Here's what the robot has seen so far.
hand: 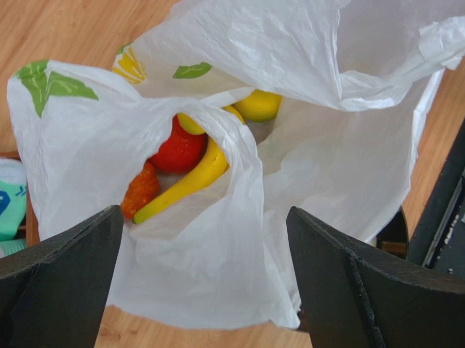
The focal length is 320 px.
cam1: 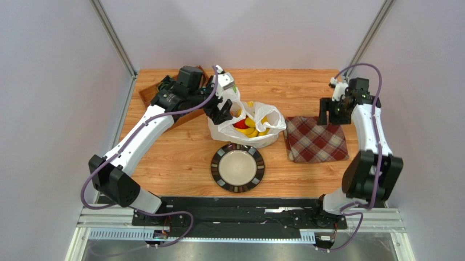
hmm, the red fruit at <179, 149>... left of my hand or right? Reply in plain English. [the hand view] Looks like left.
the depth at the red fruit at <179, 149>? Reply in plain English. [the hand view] Roughly 34.3 centimeters.
